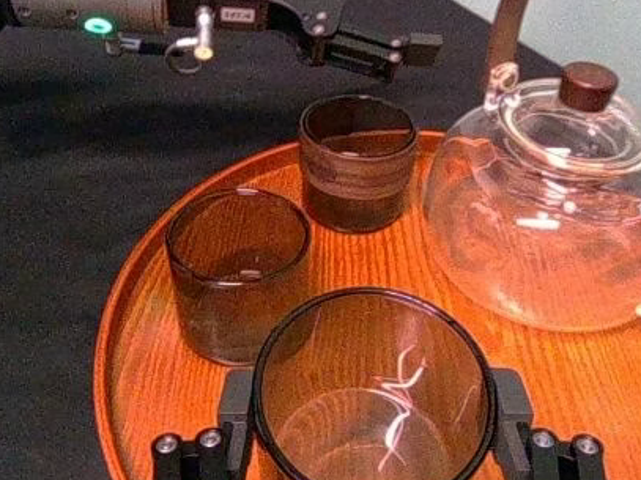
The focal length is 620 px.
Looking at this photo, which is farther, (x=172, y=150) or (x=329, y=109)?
(x=172, y=150)

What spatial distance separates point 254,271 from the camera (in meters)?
0.35

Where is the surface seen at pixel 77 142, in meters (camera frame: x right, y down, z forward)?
(-0.175, -0.071, 0.452)

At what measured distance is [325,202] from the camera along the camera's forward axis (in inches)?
14.52

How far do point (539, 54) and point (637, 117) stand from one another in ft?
1.06

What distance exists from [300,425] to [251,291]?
8.5 centimetres

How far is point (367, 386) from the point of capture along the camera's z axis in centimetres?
21.0

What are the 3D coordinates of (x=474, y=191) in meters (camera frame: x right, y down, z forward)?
(0.079, -0.025, 0.312)

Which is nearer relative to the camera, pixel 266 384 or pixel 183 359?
pixel 266 384

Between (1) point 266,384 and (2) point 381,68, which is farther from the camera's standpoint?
(2) point 381,68

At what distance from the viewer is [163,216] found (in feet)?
1.20

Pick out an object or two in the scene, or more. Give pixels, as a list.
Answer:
- glass (377, 422)

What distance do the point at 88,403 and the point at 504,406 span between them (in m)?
0.20

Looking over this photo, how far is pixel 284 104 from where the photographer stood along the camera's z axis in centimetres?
50.1

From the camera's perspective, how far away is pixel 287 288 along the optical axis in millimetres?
283

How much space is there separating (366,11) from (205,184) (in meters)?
0.36

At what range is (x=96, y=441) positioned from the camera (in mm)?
279

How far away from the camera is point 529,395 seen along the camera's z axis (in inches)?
11.63
